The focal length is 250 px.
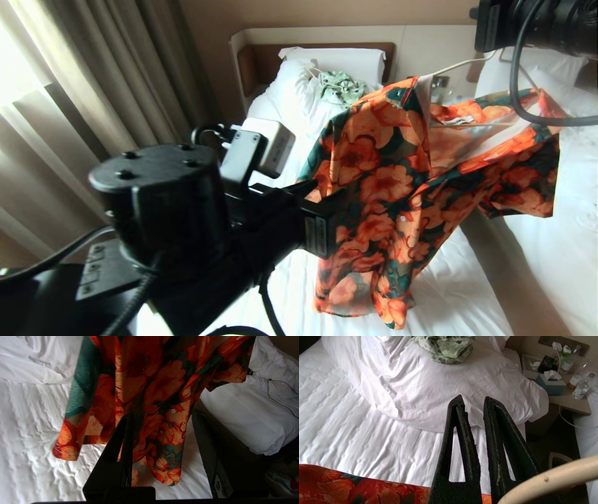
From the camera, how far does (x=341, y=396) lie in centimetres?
112.8

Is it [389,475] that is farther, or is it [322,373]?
[322,373]

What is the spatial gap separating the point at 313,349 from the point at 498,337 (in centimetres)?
101.4

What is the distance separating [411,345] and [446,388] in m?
0.220

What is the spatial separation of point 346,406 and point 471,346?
1.954 ft

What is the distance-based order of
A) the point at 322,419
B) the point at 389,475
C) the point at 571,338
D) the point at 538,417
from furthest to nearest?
the point at 571,338 → the point at 538,417 → the point at 322,419 → the point at 389,475

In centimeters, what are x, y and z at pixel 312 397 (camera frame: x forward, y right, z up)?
(108.9, -58.2, 9.7)

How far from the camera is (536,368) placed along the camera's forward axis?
167.8 cm

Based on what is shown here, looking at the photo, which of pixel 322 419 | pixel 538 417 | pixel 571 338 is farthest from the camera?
pixel 571 338

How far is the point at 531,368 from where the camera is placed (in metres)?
1.675

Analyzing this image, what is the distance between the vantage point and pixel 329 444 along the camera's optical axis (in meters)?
0.953

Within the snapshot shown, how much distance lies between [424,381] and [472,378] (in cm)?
20.1

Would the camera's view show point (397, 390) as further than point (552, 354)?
No

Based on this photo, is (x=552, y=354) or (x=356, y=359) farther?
(x=552, y=354)

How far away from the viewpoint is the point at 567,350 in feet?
5.501

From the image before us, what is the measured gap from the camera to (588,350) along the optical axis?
168.7 cm

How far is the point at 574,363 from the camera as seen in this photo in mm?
1747

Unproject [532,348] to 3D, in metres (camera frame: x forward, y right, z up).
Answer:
(1.755, 0.606, 0.516)

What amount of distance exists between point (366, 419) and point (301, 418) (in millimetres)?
245

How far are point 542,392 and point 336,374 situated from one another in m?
1.016

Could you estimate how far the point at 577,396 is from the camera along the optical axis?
1607mm

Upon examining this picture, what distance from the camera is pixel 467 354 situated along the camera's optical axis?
3.337 feet

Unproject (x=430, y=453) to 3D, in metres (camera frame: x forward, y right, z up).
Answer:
(1.011, -0.072, -0.131)
